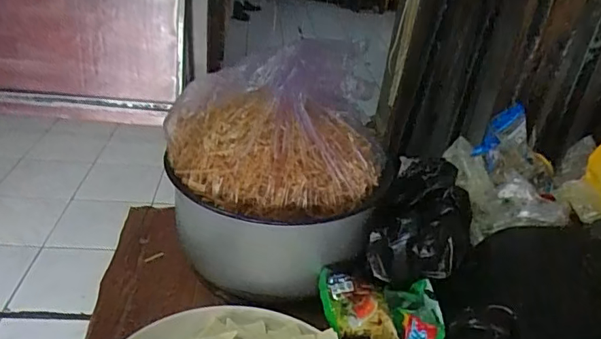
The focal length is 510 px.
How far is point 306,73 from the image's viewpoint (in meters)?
0.517

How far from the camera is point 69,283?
155.9 cm

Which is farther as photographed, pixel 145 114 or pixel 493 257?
pixel 145 114

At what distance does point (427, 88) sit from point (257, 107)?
1.454m

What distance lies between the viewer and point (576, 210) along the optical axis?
0.556 meters

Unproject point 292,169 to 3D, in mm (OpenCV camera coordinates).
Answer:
(-8, 0, 463)

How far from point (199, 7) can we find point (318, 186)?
1660 millimetres

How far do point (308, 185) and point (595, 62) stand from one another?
760 mm

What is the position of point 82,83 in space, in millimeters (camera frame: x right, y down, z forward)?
(-996, -393, 2336)

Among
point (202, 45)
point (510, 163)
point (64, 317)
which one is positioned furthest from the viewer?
point (202, 45)

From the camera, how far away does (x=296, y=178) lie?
46.3cm

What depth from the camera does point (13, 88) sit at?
2388 millimetres

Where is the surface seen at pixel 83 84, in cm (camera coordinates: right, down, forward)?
(-99.3, -38.7, 233.7)

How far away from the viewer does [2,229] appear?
173.8cm

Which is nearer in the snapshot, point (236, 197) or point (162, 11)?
point (236, 197)

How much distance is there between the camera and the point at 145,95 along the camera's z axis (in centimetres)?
239.0

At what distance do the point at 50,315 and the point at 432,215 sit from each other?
129.6 centimetres

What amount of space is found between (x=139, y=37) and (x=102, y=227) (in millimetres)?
902

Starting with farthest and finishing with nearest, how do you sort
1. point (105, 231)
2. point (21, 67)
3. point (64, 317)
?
point (21, 67)
point (105, 231)
point (64, 317)

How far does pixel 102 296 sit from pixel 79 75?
80.80 inches

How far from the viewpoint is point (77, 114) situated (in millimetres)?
2405

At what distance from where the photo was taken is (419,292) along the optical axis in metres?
0.476

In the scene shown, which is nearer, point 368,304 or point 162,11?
point 368,304
